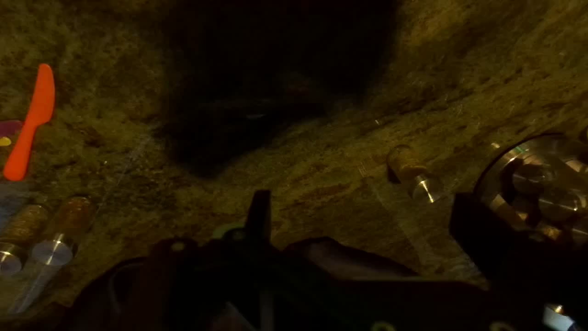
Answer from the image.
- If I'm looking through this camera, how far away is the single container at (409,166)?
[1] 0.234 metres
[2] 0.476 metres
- [2] 0.476 metres
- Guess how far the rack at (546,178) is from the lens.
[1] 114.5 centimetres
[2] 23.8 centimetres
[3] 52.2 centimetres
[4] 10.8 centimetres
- [3] 52.2 centimetres
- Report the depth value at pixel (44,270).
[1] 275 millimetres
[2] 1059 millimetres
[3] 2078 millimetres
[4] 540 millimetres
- [4] 540 millimetres
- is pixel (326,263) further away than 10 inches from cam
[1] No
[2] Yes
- [2] Yes
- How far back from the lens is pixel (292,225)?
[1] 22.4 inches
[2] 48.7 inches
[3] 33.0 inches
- [1] 22.4 inches
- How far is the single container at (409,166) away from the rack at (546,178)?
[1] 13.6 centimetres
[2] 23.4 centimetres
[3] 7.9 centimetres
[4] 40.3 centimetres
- [2] 23.4 centimetres
